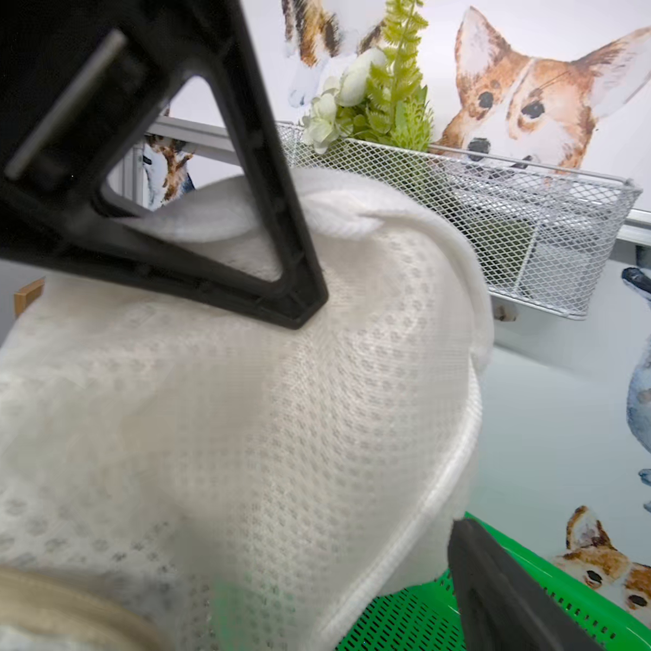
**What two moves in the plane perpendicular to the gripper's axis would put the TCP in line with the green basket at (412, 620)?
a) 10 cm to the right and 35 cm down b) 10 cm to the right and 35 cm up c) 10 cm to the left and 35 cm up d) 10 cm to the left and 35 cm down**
a

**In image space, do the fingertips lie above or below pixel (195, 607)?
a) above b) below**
a

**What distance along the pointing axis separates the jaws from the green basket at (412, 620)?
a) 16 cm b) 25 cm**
a

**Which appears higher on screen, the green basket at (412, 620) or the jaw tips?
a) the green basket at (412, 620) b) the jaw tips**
b

